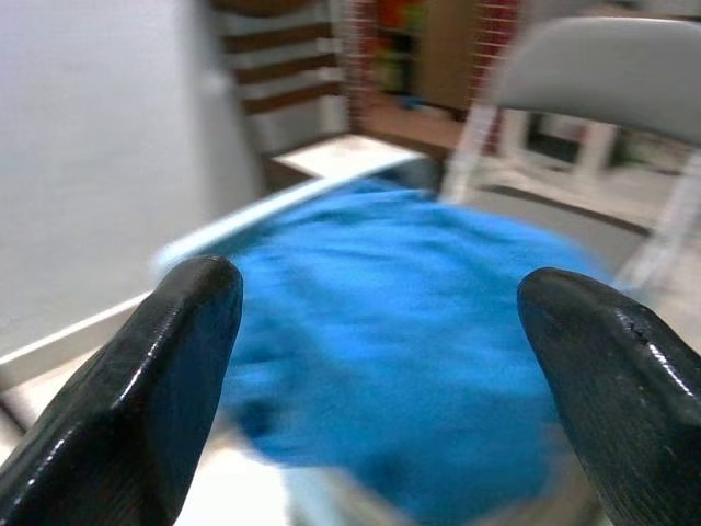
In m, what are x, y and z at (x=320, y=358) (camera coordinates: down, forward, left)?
(0.061, 0.288, 0.021)

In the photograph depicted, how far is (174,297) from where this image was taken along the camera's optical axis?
0.076 metres

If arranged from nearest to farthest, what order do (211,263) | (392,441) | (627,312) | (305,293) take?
(627,312)
(211,263)
(392,441)
(305,293)

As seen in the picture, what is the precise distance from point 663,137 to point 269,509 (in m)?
1.040

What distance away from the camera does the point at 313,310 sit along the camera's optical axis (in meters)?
0.318

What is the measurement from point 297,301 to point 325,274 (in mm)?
30

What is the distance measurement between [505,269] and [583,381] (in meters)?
0.239

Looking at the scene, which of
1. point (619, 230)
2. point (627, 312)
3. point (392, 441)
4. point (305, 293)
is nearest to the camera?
point (627, 312)

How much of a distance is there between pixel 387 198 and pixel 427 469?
260 mm

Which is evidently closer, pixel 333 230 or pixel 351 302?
pixel 351 302

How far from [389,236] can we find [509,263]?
0.096 meters

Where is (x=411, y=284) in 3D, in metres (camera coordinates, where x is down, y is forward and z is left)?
(0.014, 0.305, -0.040)

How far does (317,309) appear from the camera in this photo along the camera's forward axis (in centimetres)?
31.6

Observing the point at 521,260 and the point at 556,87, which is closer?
the point at 521,260

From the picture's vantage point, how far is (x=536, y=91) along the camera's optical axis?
0.932m

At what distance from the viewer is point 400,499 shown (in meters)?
0.259

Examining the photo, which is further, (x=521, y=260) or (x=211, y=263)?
(x=521, y=260)

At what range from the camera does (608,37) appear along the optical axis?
873mm

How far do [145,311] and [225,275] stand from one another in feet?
0.074

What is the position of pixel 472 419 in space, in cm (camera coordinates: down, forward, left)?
(8.6, 24.7, -6.7)

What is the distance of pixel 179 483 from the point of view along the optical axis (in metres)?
0.071

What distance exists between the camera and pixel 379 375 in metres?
0.257

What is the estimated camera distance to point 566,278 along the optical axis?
0.293ft
